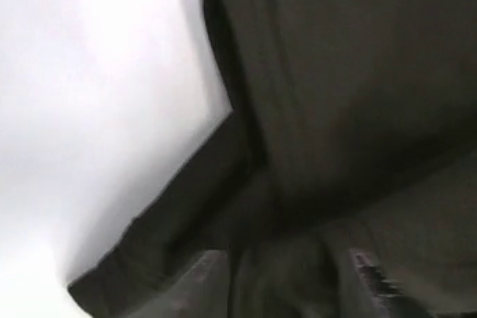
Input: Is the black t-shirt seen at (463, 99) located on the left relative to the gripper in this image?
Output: No.
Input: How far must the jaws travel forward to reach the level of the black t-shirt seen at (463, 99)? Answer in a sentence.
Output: Projected onto the approach axis, the distance from the fingertips to the black t-shirt seen at (463, 99) comes to 3.8 inches.
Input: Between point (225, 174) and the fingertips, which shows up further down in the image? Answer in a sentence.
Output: In the image, the fingertips appear further down.
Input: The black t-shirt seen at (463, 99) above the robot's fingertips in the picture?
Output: Yes.
